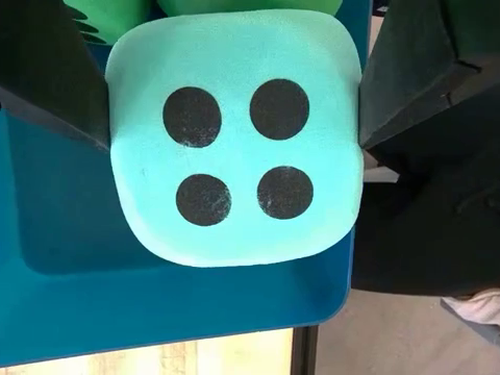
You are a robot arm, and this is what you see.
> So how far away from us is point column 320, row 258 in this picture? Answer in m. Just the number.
0.201
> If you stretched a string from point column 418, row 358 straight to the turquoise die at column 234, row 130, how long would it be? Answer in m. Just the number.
1.654
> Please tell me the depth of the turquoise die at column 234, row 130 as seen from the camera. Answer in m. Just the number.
0.100
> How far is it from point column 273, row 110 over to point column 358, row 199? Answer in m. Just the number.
0.038
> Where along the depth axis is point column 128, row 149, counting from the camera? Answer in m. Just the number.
0.099
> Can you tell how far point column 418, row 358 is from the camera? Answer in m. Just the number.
1.395
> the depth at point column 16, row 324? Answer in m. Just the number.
0.163
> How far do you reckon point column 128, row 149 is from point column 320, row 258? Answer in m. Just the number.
0.138
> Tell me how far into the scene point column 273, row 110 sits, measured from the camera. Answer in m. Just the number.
0.099
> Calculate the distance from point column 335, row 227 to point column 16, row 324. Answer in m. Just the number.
0.158
